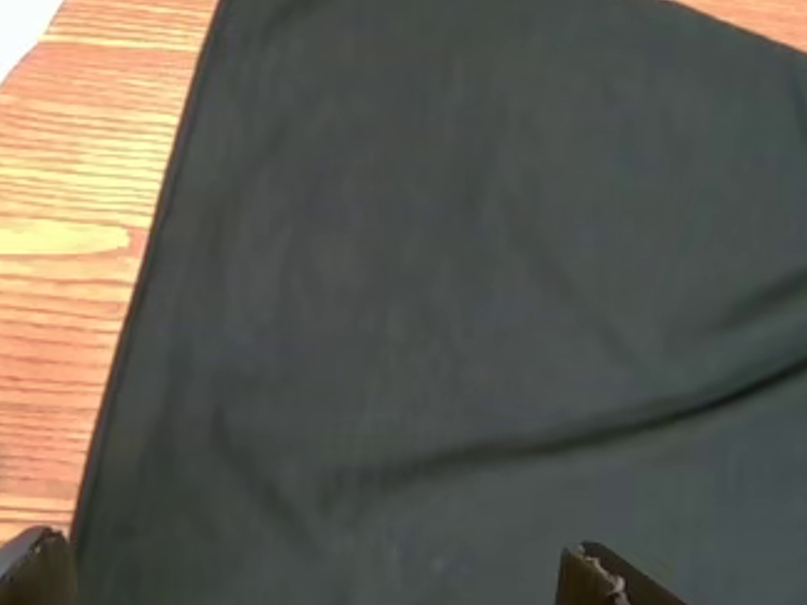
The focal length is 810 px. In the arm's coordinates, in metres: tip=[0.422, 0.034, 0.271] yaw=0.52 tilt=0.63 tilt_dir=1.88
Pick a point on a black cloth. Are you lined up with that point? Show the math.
Black cloth: pixel (628, 282)
Where the gripper would land if it went straight down: (225, 454)
Offset right in the picture ≈ 0.198 m
Offset up in the picture ≈ 0.084 m
Picture right, in the arm's axes = (cos(yaw), sin(yaw)) = (cos(0.52), sin(0.52)) = (0.868, 0.497)
Picture up, in the arm's axes = (-sin(yaw), cos(yaw)) = (-0.497, 0.868)
Move = offset right · picture right + offset up · picture up = 0.198 · (0.868, 0.497) + 0.084 · (-0.497, 0.868) = (0.130, 0.171) m
Target = tip + move = (0.422, 0.034) + (0.130, 0.171) = (0.552, 0.205) m
Length of the move = √(0.130² + 0.171²) = 0.215 m
Lined up (within 0.02 m)? 0.215 ≥ 0.02, so no
